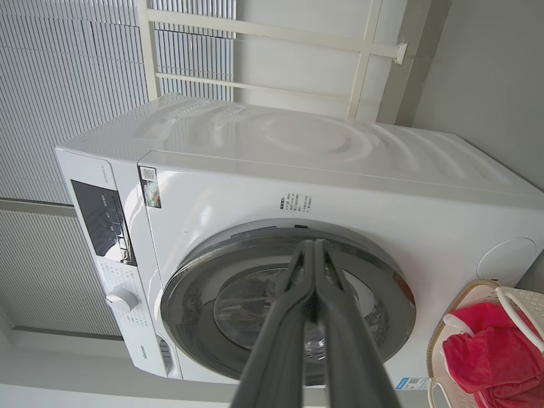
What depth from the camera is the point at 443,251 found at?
0.438 m

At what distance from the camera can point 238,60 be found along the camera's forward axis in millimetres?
1268

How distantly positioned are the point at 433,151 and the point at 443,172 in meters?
0.150

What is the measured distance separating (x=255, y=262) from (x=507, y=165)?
59.1 cm

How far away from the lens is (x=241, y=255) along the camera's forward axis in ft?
1.429

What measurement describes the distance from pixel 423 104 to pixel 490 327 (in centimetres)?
88.9

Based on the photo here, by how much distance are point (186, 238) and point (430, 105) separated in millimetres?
968

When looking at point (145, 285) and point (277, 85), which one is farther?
point (277, 85)

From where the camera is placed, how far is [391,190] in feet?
1.326

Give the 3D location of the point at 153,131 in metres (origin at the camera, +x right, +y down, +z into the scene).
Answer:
(-0.206, -0.126, 0.523)

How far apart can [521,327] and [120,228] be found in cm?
60.5

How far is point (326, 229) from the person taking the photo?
415 mm

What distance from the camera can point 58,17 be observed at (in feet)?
3.990

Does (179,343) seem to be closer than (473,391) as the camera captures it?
No

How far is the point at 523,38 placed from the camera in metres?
0.565

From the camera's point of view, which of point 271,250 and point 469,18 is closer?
point 271,250

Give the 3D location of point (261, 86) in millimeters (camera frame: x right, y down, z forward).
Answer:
(-47, -526, 1309)

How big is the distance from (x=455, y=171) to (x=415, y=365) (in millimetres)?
462

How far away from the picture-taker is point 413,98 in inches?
41.96

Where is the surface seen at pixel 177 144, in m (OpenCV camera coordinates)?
(-0.152, -0.094, 0.476)

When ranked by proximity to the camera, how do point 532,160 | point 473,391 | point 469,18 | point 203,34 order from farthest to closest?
point 203,34
point 469,18
point 532,160
point 473,391

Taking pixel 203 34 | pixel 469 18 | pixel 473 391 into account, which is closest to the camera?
pixel 473 391

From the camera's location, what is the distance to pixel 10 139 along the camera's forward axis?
1402 mm
